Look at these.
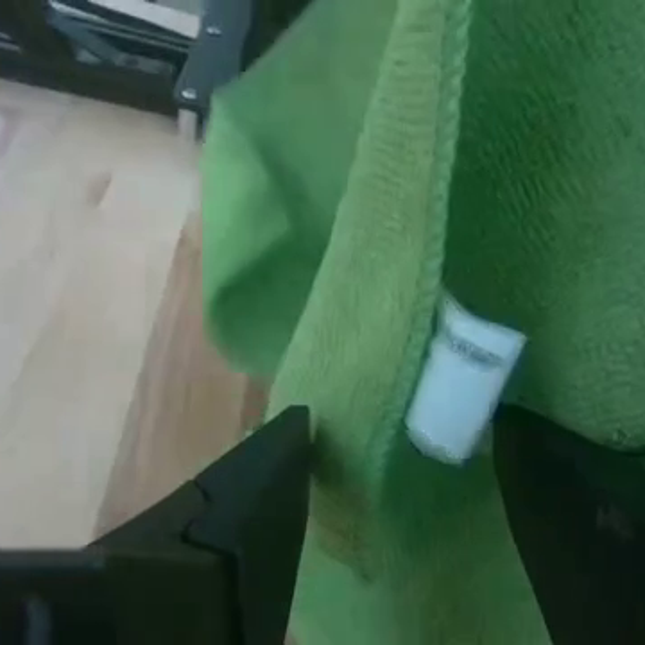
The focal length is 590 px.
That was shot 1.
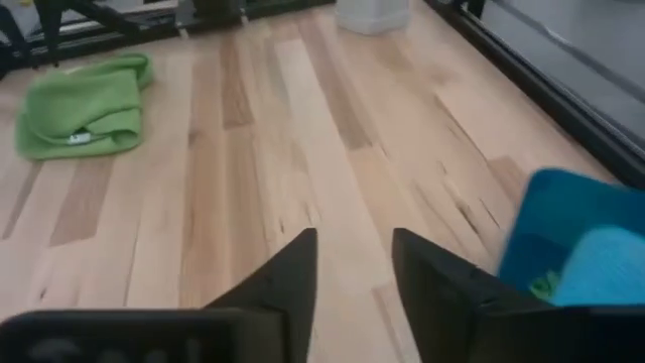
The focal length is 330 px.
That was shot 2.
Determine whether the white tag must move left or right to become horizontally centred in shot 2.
right
